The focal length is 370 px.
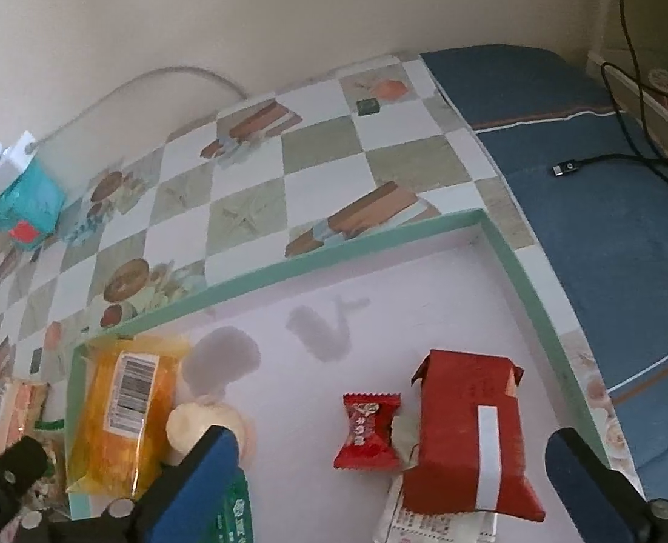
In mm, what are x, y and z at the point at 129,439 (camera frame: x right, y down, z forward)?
(-113, 84, 163)

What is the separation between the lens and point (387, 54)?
0.376 metres

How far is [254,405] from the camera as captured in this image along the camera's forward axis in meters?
0.196

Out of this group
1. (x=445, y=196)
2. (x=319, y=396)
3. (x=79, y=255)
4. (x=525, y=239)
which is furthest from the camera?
(x=79, y=255)

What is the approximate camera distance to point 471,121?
0.943 ft

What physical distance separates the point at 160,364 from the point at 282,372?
0.241 ft

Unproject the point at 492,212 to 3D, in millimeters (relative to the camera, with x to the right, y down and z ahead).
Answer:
(103, -41, 229)

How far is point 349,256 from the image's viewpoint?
21.2 cm

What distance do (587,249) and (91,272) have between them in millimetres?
407

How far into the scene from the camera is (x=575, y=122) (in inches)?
10.53

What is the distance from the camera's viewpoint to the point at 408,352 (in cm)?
19.2

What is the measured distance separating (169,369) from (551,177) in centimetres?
29.1

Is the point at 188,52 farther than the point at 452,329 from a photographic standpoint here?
Yes

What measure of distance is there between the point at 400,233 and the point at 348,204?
0.214 feet

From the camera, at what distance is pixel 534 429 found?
152mm

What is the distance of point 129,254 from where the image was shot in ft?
0.976

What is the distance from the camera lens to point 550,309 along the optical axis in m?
0.185

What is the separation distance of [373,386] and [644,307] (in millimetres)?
174

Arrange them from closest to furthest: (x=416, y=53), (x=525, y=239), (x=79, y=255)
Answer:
1. (x=525, y=239)
2. (x=79, y=255)
3. (x=416, y=53)

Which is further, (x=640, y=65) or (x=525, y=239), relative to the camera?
(x=640, y=65)

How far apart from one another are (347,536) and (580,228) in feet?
0.769

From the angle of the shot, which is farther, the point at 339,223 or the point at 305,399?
the point at 339,223

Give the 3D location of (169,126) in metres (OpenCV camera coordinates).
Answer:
(-0.201, -0.177, 0.396)
